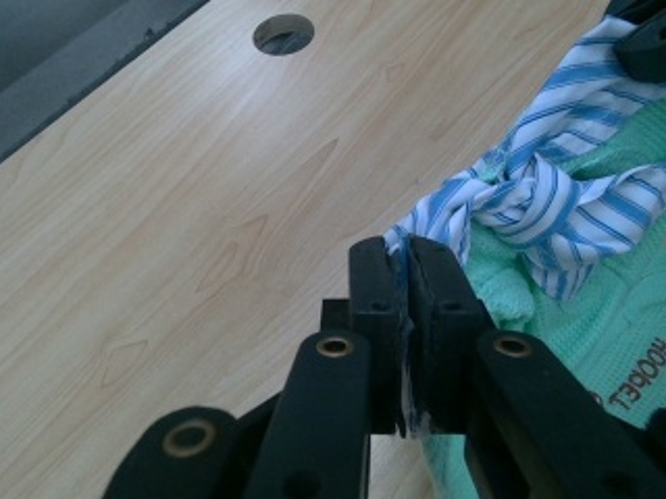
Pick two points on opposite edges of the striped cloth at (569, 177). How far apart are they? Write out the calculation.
Real size ≈ 4.3 cm
Endpoints: (516, 125), (636, 243)
Size in pixels = √((636 - 516)² + (243 - 125)²) = 168 px
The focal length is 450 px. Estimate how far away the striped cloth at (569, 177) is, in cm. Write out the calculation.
Distance = focal length × real size / size in pixels = 450 × 4.3 / 168 = 11.5 cm
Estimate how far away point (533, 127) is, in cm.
10.8
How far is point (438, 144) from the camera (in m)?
0.295
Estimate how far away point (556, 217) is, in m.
0.106
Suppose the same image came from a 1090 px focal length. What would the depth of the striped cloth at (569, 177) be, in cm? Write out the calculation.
Distance = focal length × real size / size in pixels = 1090 × 4.3 / 168 = 27.9 cm
